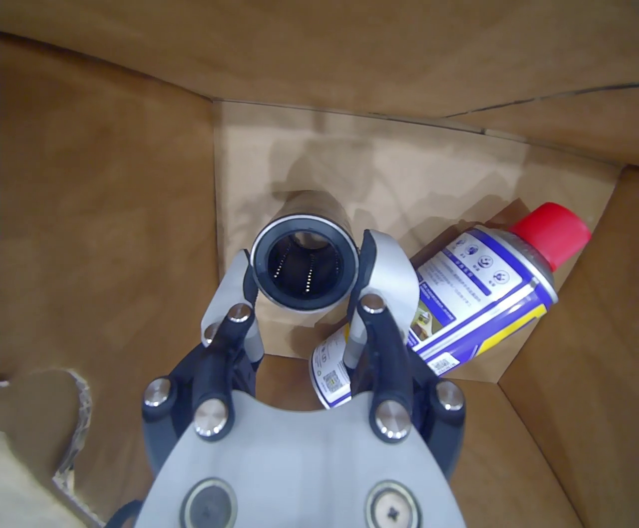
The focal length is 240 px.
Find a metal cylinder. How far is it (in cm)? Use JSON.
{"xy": [304, 299], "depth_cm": 11.5}
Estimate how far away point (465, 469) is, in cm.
16.2
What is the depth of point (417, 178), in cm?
15.8
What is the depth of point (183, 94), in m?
0.123
